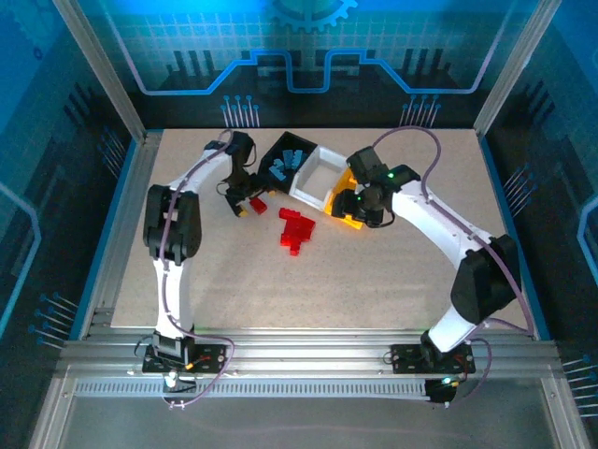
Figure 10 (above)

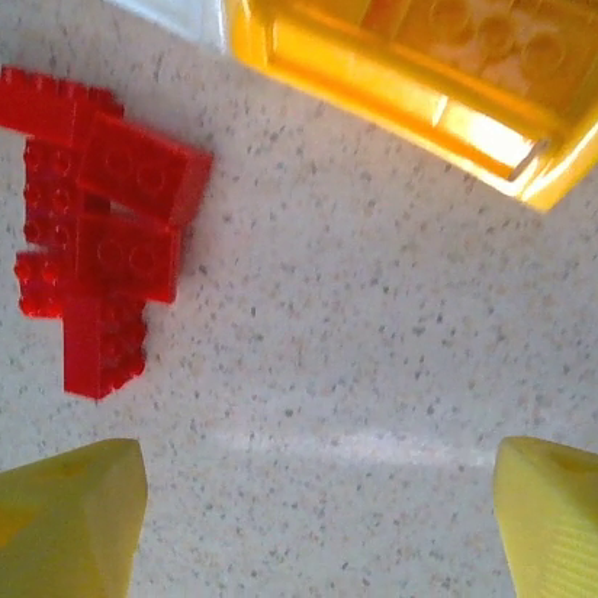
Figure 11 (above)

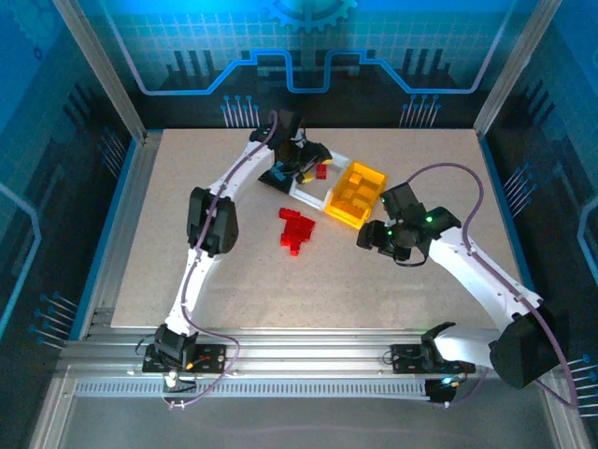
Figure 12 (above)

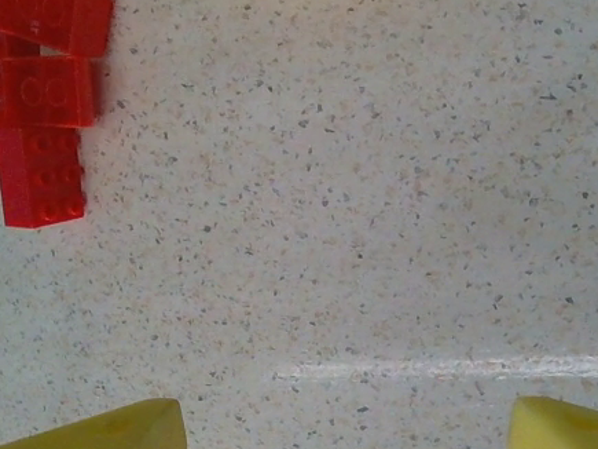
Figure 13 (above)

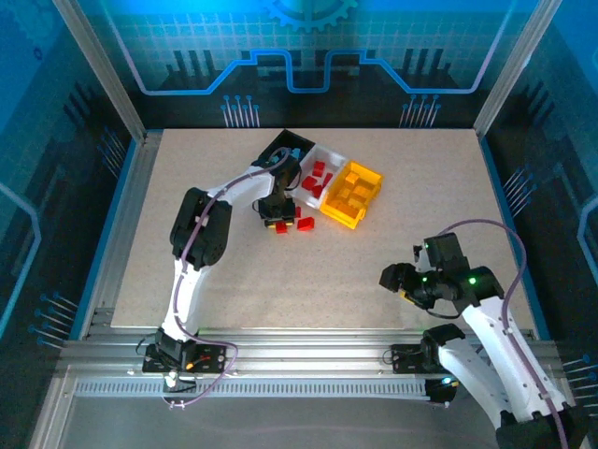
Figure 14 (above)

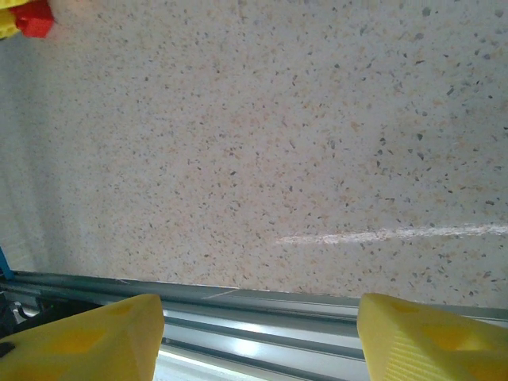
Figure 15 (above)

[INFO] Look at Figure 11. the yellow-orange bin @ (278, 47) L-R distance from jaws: left 0.5 inches
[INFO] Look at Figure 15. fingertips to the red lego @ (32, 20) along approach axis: 10.7 inches
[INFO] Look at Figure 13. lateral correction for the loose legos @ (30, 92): left
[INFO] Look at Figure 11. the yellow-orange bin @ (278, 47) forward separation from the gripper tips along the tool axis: 5.0 inches
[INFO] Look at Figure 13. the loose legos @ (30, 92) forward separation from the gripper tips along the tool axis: 7.2 inches
